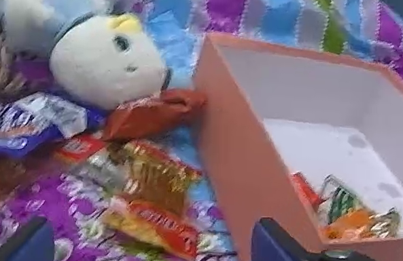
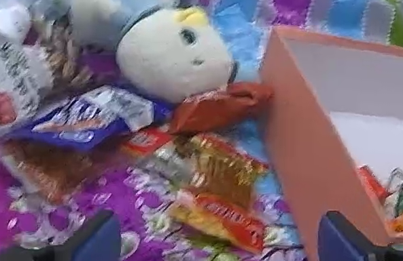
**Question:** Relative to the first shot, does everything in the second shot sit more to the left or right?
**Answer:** right

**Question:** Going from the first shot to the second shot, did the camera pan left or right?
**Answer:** left

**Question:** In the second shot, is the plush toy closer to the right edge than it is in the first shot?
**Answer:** yes

